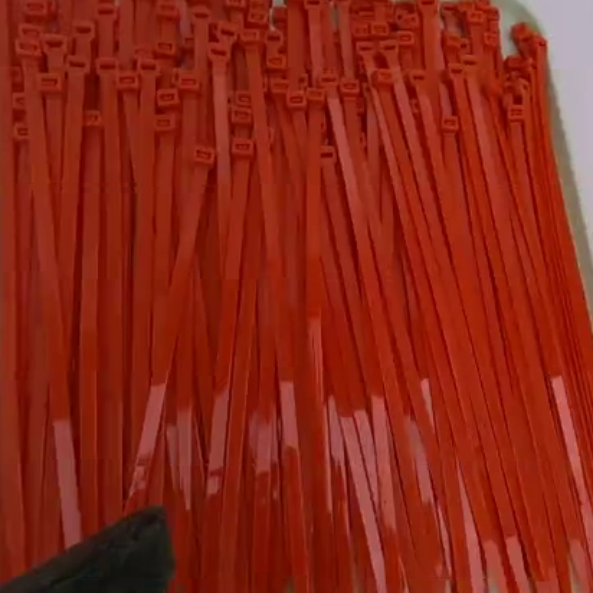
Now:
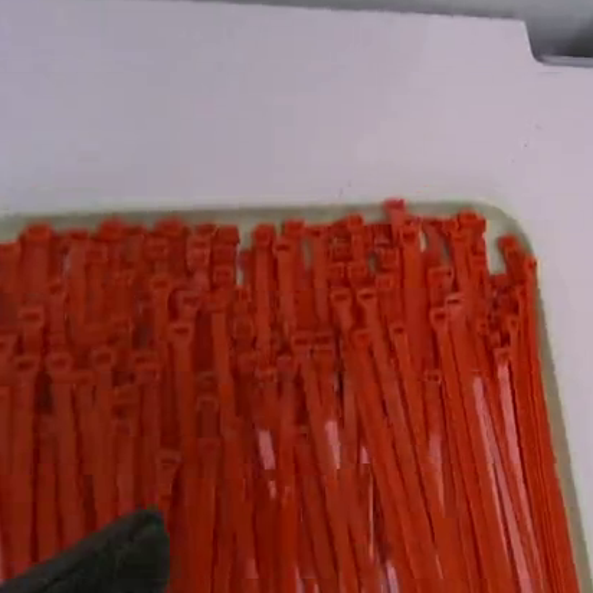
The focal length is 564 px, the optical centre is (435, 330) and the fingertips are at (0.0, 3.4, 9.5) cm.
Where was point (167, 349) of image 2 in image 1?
[206, 66]
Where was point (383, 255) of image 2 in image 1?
[404, 20]
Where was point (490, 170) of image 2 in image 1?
out of view
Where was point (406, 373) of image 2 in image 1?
[426, 112]
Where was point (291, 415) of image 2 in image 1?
[318, 137]
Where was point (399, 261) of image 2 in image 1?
[418, 23]
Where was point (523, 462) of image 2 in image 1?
[539, 219]
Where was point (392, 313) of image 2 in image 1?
[412, 63]
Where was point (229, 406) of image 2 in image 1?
[262, 123]
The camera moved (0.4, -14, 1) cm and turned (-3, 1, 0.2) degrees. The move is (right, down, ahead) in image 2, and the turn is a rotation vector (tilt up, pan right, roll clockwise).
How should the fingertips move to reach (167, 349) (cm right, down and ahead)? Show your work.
Match in image 1: (206, 66)
Lens distortion: small
Corrected for the turn = (206, 66) rotated by (3, -1, -0.2) degrees = (187, 28)
Shift in y = 28 - 349 = -321 px
Pixels from centre = 28 - 330 = -302 px
Depth = (focal length × move down - pixels from centre × move ahead) / shift = (564 × (-14) - (-302) × 1) / (-321) = (-7896 - (-302)) / (-321) = -7594 / (-321) = 23.7 cm
Right of the camera = (x - centre x) × depth / focal length = (167 - 435) × 23.7 / 564 = -11.3 cm
Down from the camera = (y - centre y) × depth / focal length = (349 - 330) × 23.7 / 564 = 0.8 cm
Offset = (right, down, depth) - fingertips = (-11.3, 0.8, 23.7) - (0.0, 3.4, 9.5) = (-11.3, -2.6, 14.2) cm
If I closed now, would that point be between the fingertips? no
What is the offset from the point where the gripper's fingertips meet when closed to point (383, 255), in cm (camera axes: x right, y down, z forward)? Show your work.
Match in image 1: (404, 20)
Lens distortion: small
Corrected for the turn = (404, 20) rotated by (3, -1, -0.2) degrees = (392, -20)
Shift in y = -20 - 255 = -275 px
Pixels from centre = -20 - 330 = -350 px
Depth = (focal length × move down - pixels from centre × move ahead) / shift = (564 × (-14) - (-350) × 1) / (-275) = (-7896 - (-350)) / (-275) = -7546 / (-275) = 27.4 cm
Right of the camera = (x - centre x) × depth / focal length = (383 - 435) × 27.4 / 564 = -2.5 cm
Down from the camera = (y - centre y) × depth / focal length = (255 - 330) × 27.4 / 564 = -3.6 cm
Offset = (right, down, depth) - fingertips = (-2.5, -3.6, 27.4) - (0.0, 3.4, 9.5) = (-2.5, -7.0, 17.9) cm
If I closed now, would that point be between the fingertips? no
